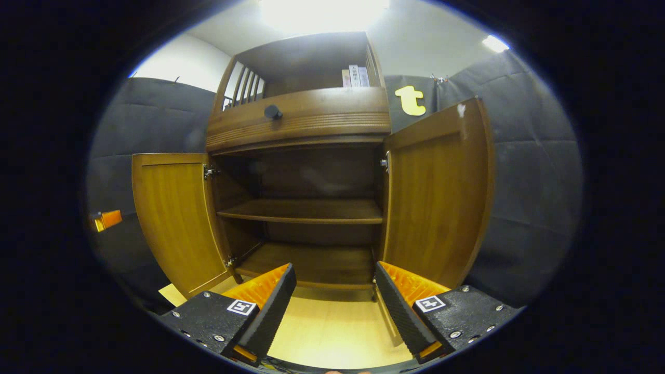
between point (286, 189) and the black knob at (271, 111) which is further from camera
point (286, 189)

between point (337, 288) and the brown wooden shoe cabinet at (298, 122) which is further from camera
point (337, 288)

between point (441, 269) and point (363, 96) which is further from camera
point (363, 96)

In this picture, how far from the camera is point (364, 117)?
about 35.2 centimetres

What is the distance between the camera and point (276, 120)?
about 37.4 centimetres

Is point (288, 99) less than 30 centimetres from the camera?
no

